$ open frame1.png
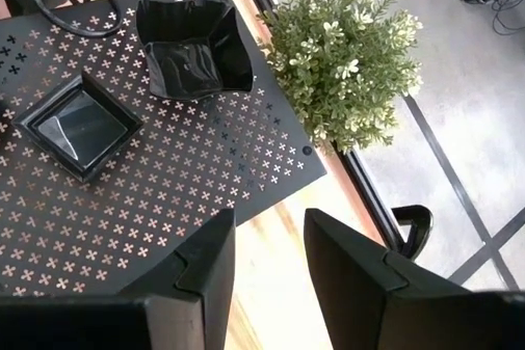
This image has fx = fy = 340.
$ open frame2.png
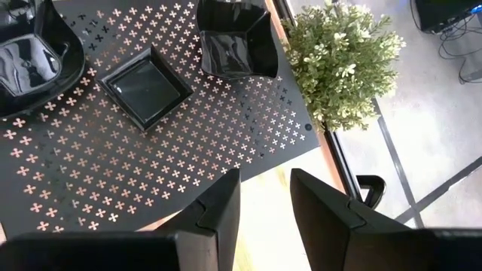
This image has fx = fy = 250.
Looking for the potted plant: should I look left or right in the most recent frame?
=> right
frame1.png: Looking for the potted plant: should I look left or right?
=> right
